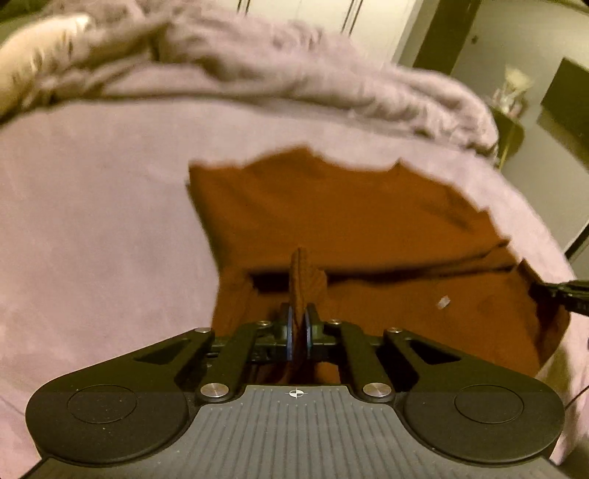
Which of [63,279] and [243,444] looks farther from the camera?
[63,279]

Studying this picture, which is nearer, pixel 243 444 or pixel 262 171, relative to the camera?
pixel 243 444

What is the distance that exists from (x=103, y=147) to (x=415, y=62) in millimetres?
4199

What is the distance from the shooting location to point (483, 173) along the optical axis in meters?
0.61

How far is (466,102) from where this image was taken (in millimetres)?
691

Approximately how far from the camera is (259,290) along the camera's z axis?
0.693 ft

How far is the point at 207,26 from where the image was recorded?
0.54m

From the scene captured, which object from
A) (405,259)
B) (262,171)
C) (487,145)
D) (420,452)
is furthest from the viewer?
(487,145)

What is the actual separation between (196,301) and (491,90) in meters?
3.02

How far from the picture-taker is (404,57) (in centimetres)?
304.2

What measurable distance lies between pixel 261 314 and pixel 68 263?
18.0 cm

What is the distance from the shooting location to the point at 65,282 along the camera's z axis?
0.555 feet

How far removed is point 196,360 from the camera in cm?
7.7

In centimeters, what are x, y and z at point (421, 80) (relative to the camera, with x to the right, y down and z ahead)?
(38.8, -50.1, 67.3)

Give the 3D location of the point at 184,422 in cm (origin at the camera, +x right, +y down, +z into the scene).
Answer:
(-2.4, 3.9, 4.8)

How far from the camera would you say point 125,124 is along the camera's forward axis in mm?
361

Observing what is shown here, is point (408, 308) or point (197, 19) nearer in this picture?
point (408, 308)

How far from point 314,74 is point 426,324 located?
1.758ft

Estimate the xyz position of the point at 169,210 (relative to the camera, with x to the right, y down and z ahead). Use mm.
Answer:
(-128, -34, 260)

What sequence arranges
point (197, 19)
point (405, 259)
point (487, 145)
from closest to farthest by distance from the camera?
1. point (405, 259)
2. point (197, 19)
3. point (487, 145)

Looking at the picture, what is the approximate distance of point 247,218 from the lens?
255 mm

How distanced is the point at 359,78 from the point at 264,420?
67.7 centimetres

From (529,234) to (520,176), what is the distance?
1864mm
